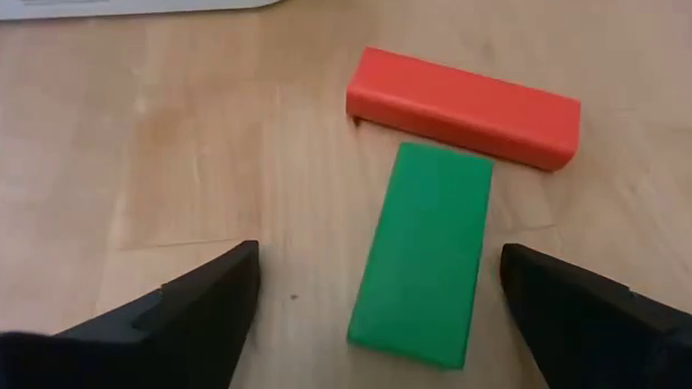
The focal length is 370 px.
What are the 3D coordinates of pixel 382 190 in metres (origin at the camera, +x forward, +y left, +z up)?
(0.114, -0.011, 0.001)

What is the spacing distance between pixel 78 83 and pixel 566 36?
0.185m

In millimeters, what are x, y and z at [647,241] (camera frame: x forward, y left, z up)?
(106, -90, -14)

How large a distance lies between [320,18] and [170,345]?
5.09 inches

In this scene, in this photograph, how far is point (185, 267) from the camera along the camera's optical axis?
10.4cm

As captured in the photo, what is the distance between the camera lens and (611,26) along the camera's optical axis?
143mm

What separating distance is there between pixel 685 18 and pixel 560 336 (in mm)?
149

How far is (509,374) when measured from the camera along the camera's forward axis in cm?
9.1

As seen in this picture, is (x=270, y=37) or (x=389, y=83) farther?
(x=270, y=37)

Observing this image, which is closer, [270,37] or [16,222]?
[16,222]

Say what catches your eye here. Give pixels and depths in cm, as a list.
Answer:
- green bar (425,253): 9.2 cm
- red bar (466,107): 11.2 cm

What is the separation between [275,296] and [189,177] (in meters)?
0.048

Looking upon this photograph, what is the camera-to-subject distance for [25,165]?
0.390ft

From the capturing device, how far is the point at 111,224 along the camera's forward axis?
0.110m

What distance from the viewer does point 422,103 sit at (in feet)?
0.371

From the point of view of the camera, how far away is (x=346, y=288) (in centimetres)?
10.1

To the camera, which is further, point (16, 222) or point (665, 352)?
point (16, 222)

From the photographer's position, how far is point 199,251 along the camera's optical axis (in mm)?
106
